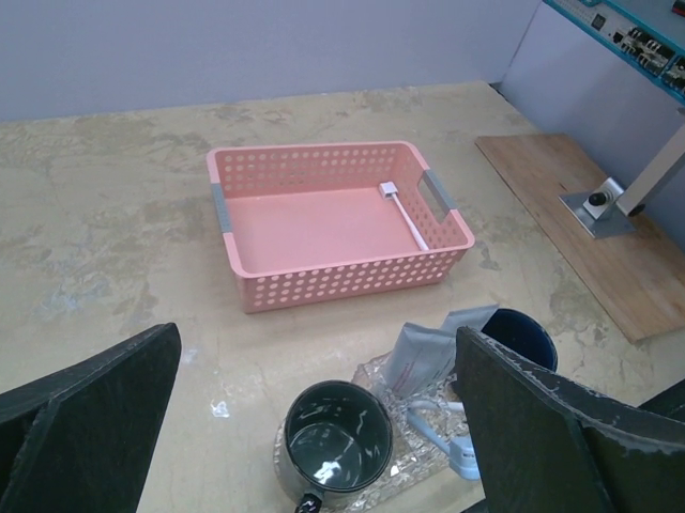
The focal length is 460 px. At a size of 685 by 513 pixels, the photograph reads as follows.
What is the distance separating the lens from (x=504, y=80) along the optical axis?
3.522ft

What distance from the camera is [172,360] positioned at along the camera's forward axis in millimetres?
141

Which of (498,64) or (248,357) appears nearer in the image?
(248,357)

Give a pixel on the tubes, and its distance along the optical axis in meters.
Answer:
(425, 355), 0.383 meters

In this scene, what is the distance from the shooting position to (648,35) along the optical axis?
0.510 m

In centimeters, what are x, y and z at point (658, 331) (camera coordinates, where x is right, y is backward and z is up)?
(43.8, -63.6, -10.4)

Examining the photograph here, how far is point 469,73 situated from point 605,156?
1.099 feet

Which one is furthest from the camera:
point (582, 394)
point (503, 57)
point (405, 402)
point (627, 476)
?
point (503, 57)

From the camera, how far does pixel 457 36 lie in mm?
927

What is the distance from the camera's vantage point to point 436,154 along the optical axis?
2.687ft

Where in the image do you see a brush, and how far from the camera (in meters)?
[462,460], 0.317 meters

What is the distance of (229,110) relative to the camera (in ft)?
2.559

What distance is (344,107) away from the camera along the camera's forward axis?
0.858m

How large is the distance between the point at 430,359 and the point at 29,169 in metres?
0.577

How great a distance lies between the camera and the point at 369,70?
2.913 feet

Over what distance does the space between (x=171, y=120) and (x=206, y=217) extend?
0.225 metres

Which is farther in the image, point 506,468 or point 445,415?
point 445,415

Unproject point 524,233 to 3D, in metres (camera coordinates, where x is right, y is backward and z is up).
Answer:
(0.287, -0.726, 0.036)

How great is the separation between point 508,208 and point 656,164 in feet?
0.688

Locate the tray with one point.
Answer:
[408,468]
